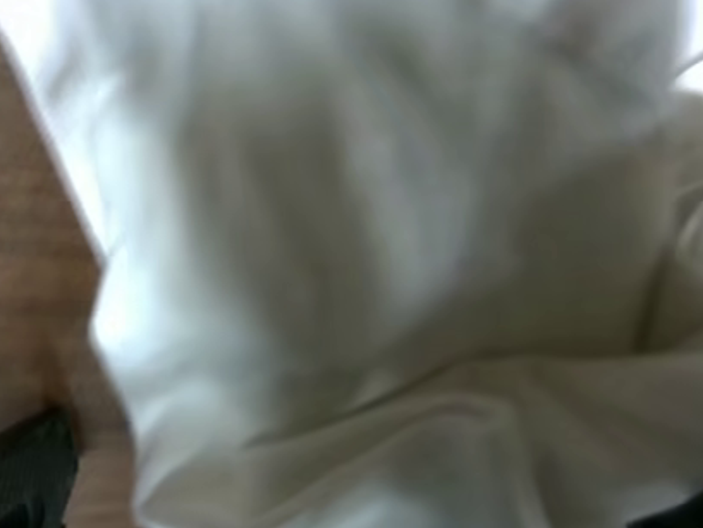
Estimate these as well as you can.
Looking down the gripper's axis, how far ahead of the tips is the white garment near (461, 337)?
Answer:
Depth-wise, along the approach, the white garment near (461, 337) lies in front of the fingers by 1.0 cm.
In the tool frame, what's the up-or-down component of the offset to the white garment near (461, 337) from the tool axis?
Answer:
In the wrist view, the vertical jog that puts the tool tip in line with the white garment near (461, 337) is 1.3 cm up.
